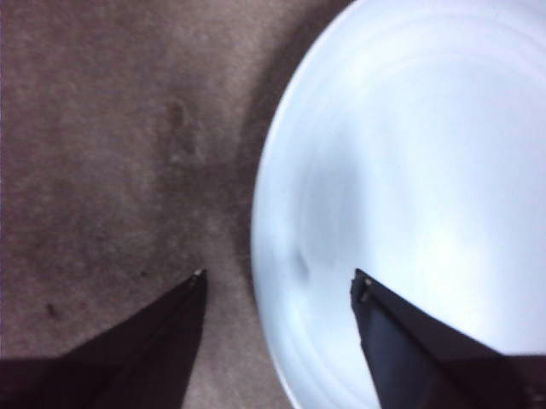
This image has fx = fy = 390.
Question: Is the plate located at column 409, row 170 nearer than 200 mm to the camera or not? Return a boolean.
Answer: True

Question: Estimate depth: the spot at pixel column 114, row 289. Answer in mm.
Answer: 129 mm.

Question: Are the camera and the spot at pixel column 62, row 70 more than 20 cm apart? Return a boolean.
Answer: False

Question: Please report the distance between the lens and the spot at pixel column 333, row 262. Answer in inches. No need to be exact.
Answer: 6 in.

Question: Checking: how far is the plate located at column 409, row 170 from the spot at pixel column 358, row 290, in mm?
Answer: 61 mm.

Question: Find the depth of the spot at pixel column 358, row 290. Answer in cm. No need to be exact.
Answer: 12 cm.

